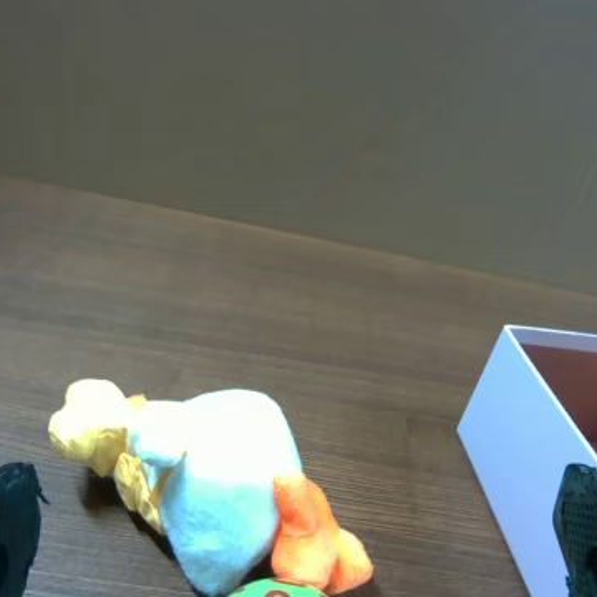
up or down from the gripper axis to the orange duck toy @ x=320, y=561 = down
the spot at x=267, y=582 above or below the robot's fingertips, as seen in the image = below
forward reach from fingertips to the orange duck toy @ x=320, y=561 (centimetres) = 9.4
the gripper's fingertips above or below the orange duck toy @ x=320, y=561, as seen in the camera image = above
